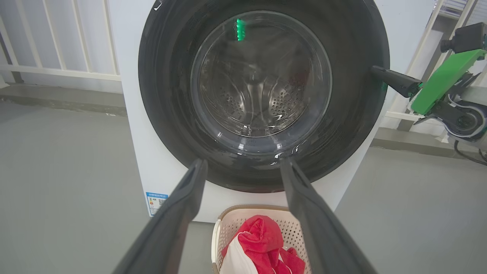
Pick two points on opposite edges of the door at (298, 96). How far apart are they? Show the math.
Actual span ~ 48.2 cm
Edge pixels: (141, 96), (384, 96)
Span in the image = 384 - 141 = 243 px
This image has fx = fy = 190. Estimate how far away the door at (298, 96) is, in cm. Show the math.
Depth = focal length * actual span / span in the image = 190 * 48.2 / 243 = 37.7 cm
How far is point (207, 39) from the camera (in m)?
0.35
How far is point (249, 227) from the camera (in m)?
0.47
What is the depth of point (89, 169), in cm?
80.0
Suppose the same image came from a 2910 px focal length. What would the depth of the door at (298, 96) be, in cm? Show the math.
Depth = focal length * actual span / span in the image = 2910 * 48.2 / 243 = 577.2 cm
